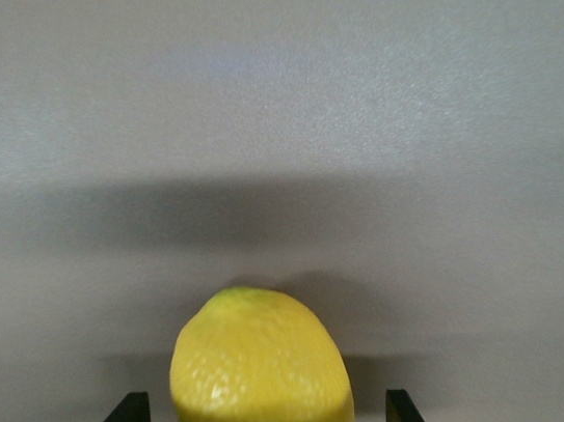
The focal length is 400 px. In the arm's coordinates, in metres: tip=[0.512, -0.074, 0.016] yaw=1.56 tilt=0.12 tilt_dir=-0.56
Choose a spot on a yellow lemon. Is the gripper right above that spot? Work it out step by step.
Yellow lemon: pixel (262, 392)
Where the gripper would land: (268, 396)
Error right in the image ≈ 0.002 m
Error up in the image ≈ 0.020 m
Image right, in the arm's axes = (cos(yaw), sin(yaw)) = (cos(1.56), sin(1.56)) = (0.011, 1.000)
Image up, in the arm's axes = (-sin(yaw), cos(yaw)) = (-1.000, 0.011)
Move = error right × image right + error up × image up = 0.002 × (0.011, 1.000) + 0.020 × (-1.000, 0.011) = (-0.020, 0.002) m
Target = tip + move = (0.512, -0.074) + (-0.020, 0.002) = (0.492, -0.072) m
Length of the move = √((-0.020)² + 0.002²) = 0.02010 m
Lined up (within 0.02 m)? 0.02010 ≥ 0.02, so no
